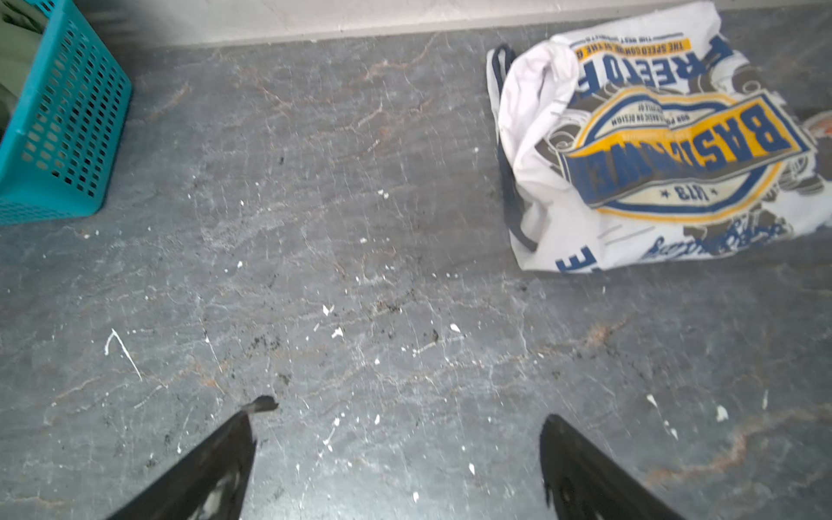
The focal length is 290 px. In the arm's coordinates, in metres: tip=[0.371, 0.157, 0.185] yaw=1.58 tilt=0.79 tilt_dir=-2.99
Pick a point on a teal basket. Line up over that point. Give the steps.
Teal basket: at (59, 145)
Going straight down, the gripper lands at: (424, 384)
Gap right in the picture ≈ -0.368 m
Gap up in the picture ≈ 0.222 m
Picture right, in the arm's axes = (cos(yaw), sin(yaw)) = (cos(1.58), sin(1.58)) = (-0.009, 1.000)
Picture up, in the arm's axes = (-sin(yaw), cos(yaw)) = (-1.000, -0.009)
Move = gap right × picture right + gap up × picture up = -0.368 × (-0.009, 1.000) + 0.222 × (-1.000, -0.009) = (-0.219, -0.370) m
Goal = tip + move = (0.371, 0.157) + (-0.219, -0.370) = (0.152, -0.213) m
Length of the move = √((-0.219)² + (-0.370)²) = 0.430 m
Lined up to begin with (within 0.02 m)? 0.430 ≥ 0.02, so no
